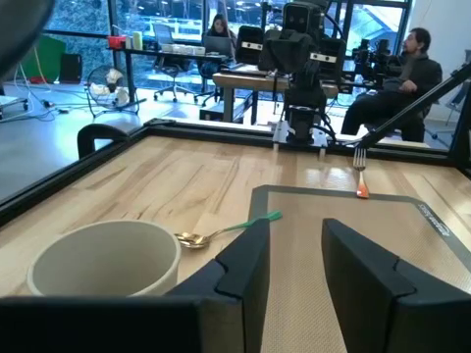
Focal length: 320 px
<question>For the TCP to reach the spoon at (191, 240), what translation is needed in the TCP frame in meters?</question>
<answer>Move the gripper 0.107 m left, 0.150 m down and 0.246 m forward.</answer>
